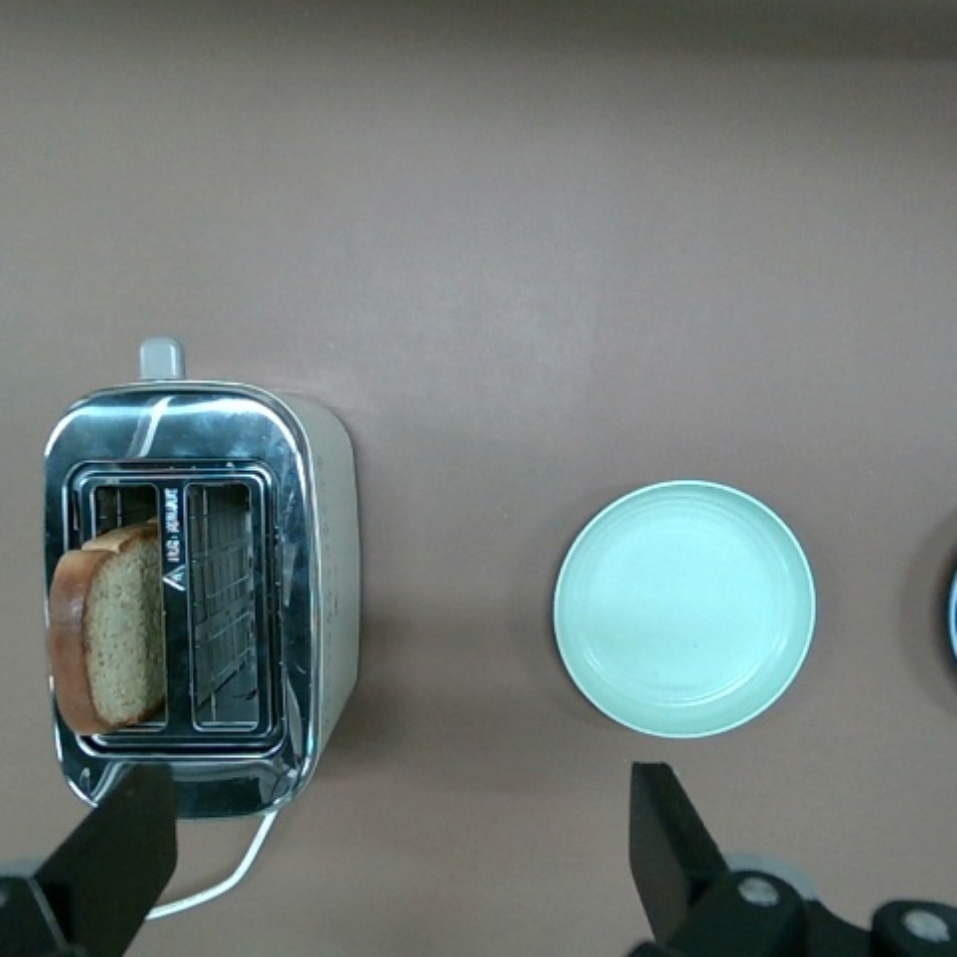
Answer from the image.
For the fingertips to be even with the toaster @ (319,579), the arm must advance 0.268 m.
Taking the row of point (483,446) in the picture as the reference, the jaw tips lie below it.
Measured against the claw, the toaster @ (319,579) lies left.
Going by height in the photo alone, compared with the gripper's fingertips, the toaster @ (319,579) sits higher.
